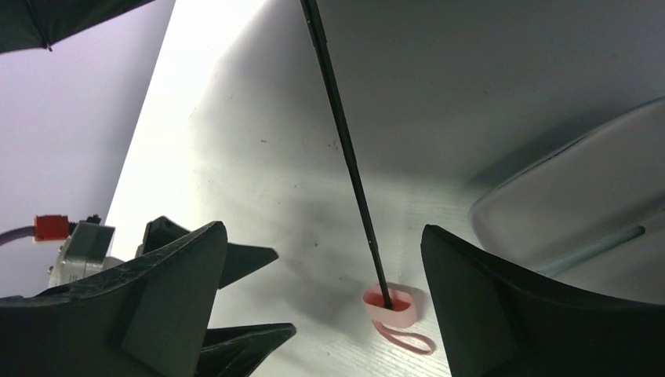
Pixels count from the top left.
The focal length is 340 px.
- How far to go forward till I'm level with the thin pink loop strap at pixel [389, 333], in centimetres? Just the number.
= 2.7
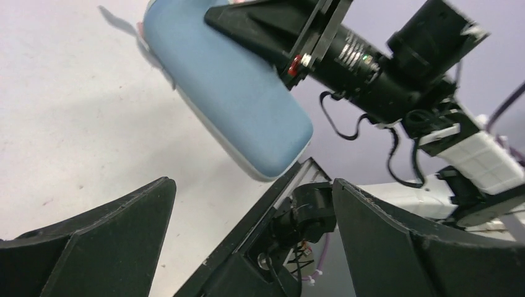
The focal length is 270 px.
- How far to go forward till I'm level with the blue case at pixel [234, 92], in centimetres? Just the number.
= 9.2
